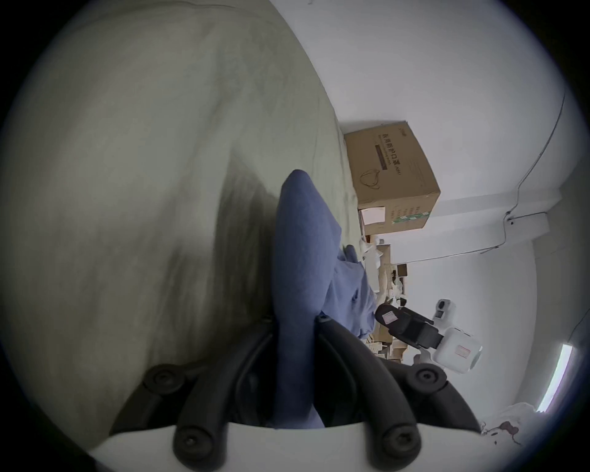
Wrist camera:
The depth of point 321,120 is 35.3 cm.
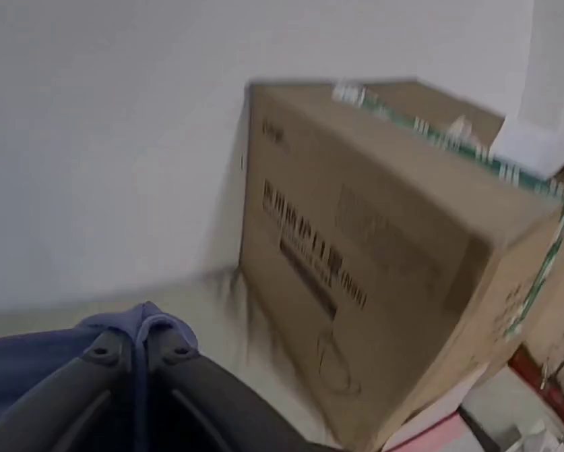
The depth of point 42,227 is 70.5 cm.
